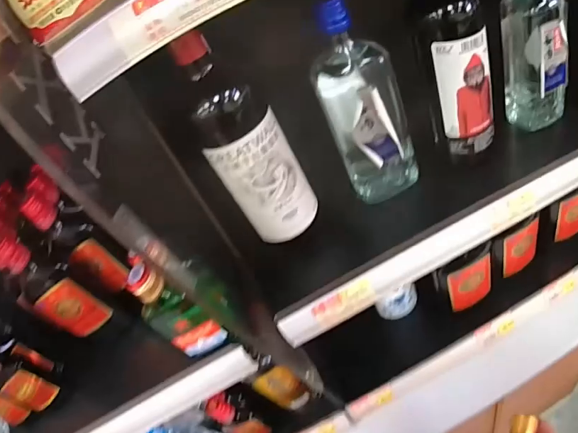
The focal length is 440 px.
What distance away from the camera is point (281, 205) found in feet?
1.418

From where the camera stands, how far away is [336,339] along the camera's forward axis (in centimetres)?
71.1

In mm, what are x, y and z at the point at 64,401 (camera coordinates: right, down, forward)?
(-333, 239, 518)

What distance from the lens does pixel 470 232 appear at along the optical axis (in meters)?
0.418

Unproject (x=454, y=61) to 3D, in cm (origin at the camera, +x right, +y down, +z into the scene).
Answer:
(14.1, -14.5, 35.6)

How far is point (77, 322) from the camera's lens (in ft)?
1.510

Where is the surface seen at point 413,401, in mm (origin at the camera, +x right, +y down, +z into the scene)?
(189, 290, 617)

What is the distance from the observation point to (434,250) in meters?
0.421

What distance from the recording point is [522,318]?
612 millimetres

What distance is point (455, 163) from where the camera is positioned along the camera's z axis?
475 mm

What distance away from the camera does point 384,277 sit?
42.2 cm

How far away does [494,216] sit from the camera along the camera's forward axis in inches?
16.52
